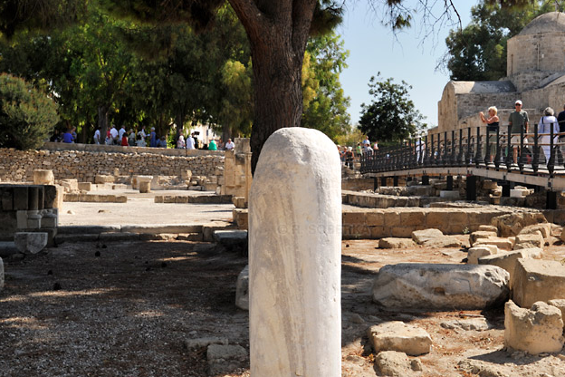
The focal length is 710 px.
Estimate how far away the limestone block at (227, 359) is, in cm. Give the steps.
Edge pixels: (206, 357), (248, 357)
Actual size: about 30.3 cm
Size in pixels = 248 - 206 = 42 px
Distance = focal length * actual size / size in pixels = 710 * 30.3 / 42 = 512.2 cm
